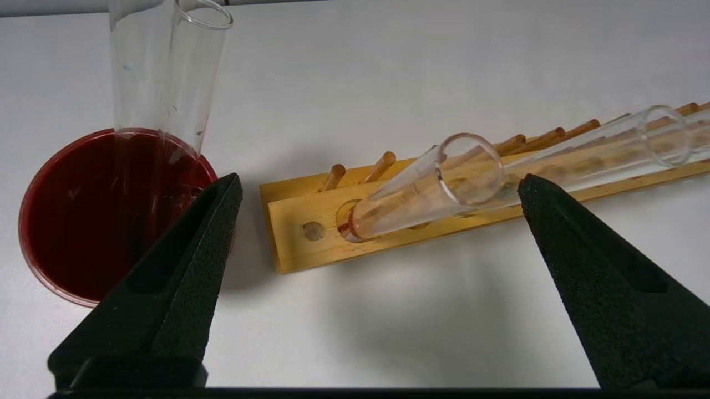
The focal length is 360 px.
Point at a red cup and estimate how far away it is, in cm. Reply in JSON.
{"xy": [80, 256], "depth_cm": 17.5}
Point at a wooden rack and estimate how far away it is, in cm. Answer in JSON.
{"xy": [304, 201], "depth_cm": 17.4}
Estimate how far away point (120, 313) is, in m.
0.069
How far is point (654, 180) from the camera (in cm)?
32.4
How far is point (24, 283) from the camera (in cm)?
22.1
